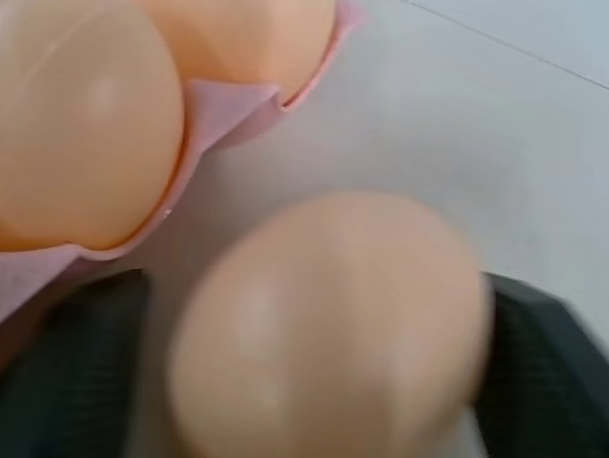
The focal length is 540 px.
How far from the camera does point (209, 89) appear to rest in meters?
0.10

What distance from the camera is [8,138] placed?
0.227 ft

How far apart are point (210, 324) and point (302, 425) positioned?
0.02 meters

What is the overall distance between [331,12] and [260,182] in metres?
0.04

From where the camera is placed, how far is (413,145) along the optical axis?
128 millimetres

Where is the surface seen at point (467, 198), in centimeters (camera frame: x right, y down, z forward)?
(3.6, -0.7, 12.4)

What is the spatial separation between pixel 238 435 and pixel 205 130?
0.169ft

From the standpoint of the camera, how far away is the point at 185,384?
71mm

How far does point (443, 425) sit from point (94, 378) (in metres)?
0.05

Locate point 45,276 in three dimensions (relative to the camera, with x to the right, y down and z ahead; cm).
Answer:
(-3.5, 0.7, 7.1)

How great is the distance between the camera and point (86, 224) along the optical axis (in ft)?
0.25

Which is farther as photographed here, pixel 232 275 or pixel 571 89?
pixel 571 89

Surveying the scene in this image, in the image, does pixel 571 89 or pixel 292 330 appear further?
pixel 571 89

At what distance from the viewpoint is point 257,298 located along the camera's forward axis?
0.231ft

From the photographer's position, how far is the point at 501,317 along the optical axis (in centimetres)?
8.1

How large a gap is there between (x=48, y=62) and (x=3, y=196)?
1.9 cm

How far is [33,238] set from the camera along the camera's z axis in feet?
0.24

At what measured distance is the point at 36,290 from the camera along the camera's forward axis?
70 mm

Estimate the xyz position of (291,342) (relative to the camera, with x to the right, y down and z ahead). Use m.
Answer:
(-0.002, 0.014, 0.067)

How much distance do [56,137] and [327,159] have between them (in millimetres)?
63

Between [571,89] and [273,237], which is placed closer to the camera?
[273,237]
